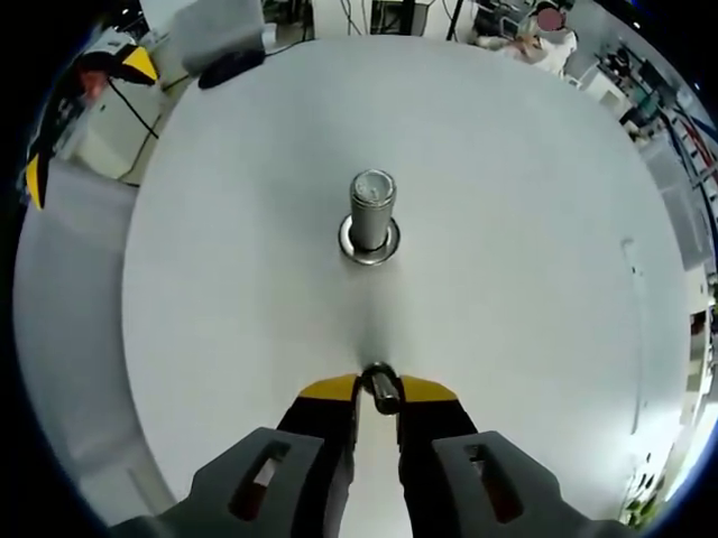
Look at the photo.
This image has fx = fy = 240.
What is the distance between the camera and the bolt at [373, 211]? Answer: 0.095 m.
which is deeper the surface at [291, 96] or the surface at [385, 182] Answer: The surface at [291, 96].
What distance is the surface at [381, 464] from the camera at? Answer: 0.120 m.
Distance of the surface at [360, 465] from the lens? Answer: 0.119 m.
